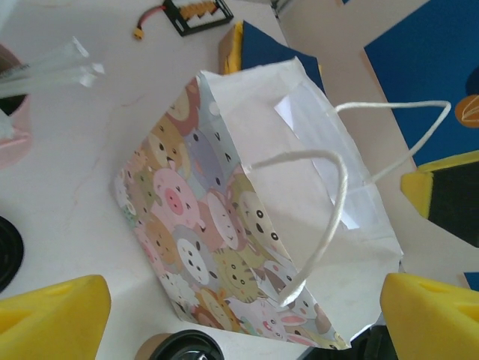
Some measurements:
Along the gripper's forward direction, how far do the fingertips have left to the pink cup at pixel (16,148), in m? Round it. 0.22 m
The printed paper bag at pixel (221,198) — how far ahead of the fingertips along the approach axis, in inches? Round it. 5 in
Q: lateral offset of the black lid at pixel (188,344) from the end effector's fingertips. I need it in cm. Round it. Left by 5 cm
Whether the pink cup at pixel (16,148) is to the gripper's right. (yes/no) No
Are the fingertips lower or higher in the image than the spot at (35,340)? Higher
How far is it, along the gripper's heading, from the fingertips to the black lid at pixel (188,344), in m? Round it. 0.12 m
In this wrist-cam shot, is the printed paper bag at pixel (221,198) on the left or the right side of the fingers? Left
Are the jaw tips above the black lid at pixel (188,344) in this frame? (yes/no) Yes
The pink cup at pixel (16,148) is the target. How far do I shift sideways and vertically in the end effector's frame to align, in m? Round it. Left by 0.24 m / down by 0.03 m
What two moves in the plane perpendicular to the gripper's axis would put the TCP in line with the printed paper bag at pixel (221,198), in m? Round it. Left by 0.02 m / down by 0.03 m
